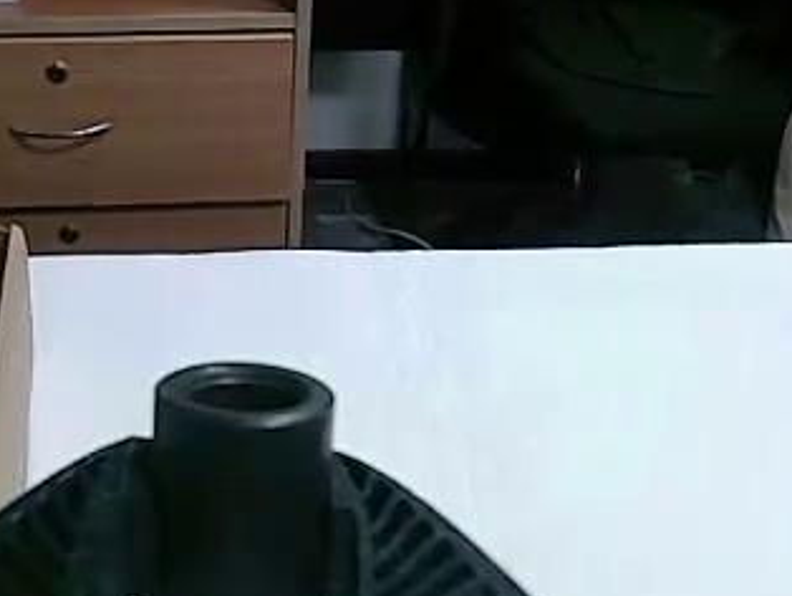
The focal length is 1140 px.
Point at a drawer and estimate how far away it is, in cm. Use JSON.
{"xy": [84, 119], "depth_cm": 99.2}
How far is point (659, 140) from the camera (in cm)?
124.9
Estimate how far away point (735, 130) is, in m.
1.245
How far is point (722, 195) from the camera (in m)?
1.517
